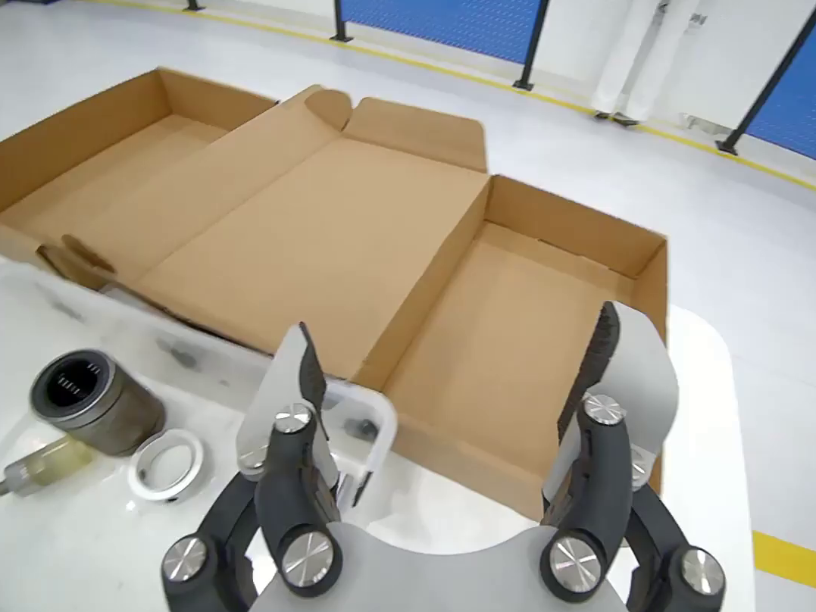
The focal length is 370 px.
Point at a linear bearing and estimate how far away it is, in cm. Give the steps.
Position in the image: (96, 400)
Edges: (77, 441), (121, 367)
Apparent size = √((121 - 77)² + (441 - 367)²) = 86 px
True size ≈ 5.3 cm
Depth = focal length · true size / apparent size = 370 · 5.3 / 86 = 22.8 cm
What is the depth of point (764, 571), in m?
0.888
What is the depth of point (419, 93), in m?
2.102
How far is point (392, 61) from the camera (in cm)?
230.6
